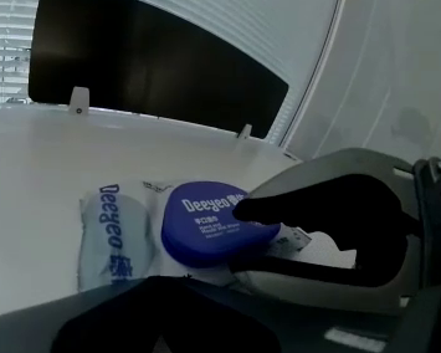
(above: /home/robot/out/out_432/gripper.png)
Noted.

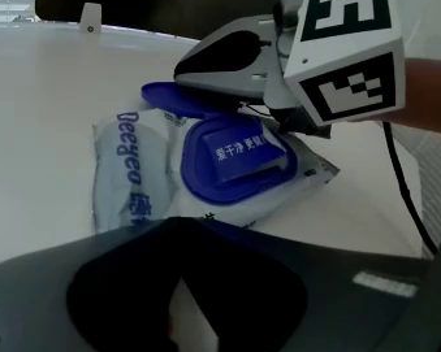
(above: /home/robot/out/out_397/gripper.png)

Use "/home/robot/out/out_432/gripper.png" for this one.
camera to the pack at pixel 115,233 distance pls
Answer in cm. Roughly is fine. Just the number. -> 10
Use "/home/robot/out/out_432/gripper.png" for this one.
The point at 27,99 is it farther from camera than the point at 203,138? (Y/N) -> N.
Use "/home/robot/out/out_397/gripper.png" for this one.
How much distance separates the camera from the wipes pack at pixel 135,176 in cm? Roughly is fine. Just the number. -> 12
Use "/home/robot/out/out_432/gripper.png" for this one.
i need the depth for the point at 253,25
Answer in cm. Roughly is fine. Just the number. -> 49
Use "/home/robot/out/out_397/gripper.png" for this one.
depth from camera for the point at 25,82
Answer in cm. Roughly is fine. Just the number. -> 12
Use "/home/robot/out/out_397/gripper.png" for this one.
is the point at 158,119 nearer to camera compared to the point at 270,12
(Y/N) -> Y.
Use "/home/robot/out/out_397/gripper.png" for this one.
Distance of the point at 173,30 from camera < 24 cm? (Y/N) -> N.
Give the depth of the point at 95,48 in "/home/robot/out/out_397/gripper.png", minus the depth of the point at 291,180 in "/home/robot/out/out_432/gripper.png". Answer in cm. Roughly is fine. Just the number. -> 10
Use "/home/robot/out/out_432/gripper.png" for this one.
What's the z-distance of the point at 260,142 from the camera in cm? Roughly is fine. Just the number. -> 75
